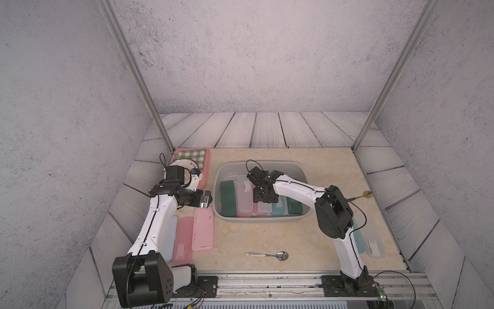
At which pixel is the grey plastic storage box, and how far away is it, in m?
(230, 197), 0.965 m
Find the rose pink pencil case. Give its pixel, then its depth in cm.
(183, 250), 82.4 cm
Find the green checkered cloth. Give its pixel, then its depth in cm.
(197, 155), 118.5 cm
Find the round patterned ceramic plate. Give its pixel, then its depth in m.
(187, 164), 1.121 m
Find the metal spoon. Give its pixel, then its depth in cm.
(283, 256), 79.6 cm
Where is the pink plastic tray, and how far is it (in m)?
(204, 172), 1.110 m
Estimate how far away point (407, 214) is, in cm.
86.0
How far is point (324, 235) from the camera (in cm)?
58.1
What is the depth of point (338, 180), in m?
1.075
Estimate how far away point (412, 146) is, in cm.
82.6
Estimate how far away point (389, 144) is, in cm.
97.2
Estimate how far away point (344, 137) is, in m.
1.227
